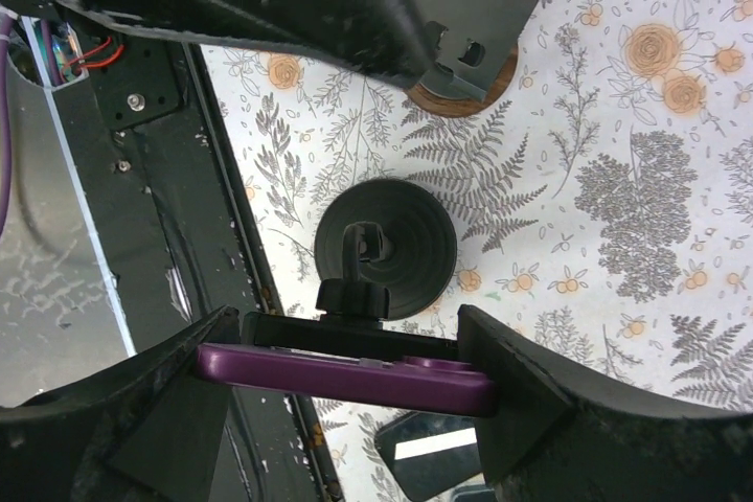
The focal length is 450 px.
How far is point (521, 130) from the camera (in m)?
0.354
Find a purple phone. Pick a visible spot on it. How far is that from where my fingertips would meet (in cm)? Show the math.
Where the fingertips would meet: pixel (348, 312), depth ≈ 14.9 cm
Purple phone: pixel (421, 384), depth ≈ 9.7 cm
Forward = object depth − fingertip depth = 9.7 − 14.9 = -5.2 cm
Right of the fingertips ≈ 1.6 cm
Down from the fingertips ≈ 0.9 cm
Total distance = √(forward² + right² + down²) = √((-5.2)² + 1.6² + 0.9²) = 5.5 cm
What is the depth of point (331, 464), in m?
0.396
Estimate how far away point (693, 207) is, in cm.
34.5
